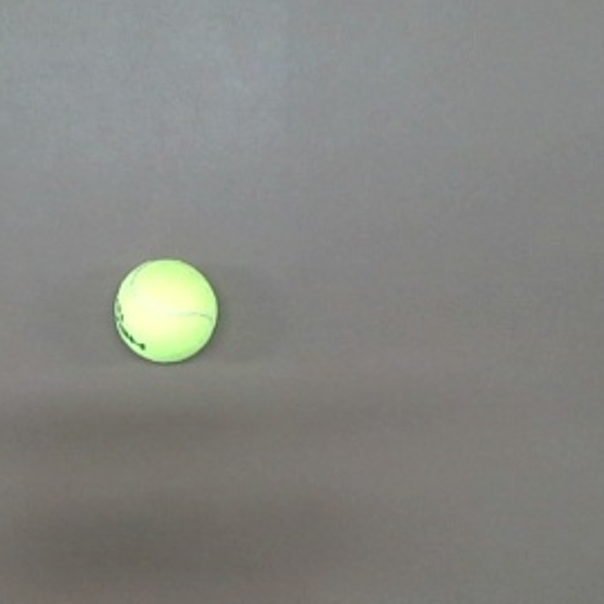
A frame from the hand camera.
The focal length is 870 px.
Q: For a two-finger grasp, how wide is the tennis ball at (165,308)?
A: Close to 6.3 cm.
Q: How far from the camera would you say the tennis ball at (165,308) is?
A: Maybe 53.4 cm.
